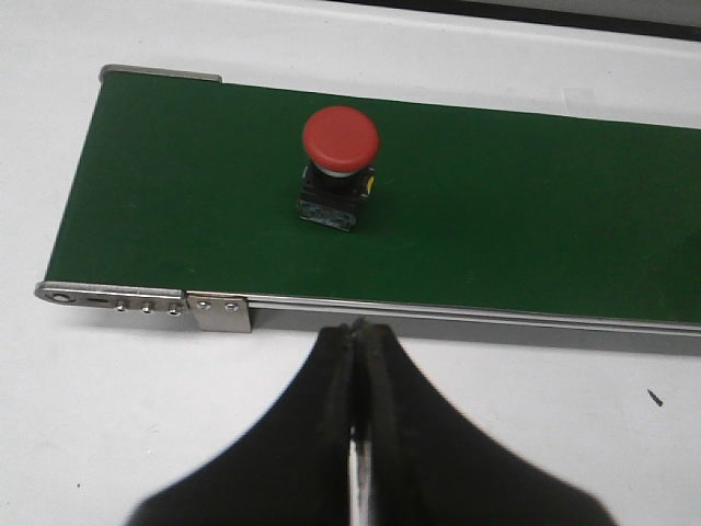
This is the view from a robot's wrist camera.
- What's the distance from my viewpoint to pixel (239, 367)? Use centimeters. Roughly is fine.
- ~35cm
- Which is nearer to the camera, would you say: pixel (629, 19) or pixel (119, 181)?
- pixel (119, 181)
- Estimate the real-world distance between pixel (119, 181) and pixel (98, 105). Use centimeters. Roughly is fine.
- ~6cm
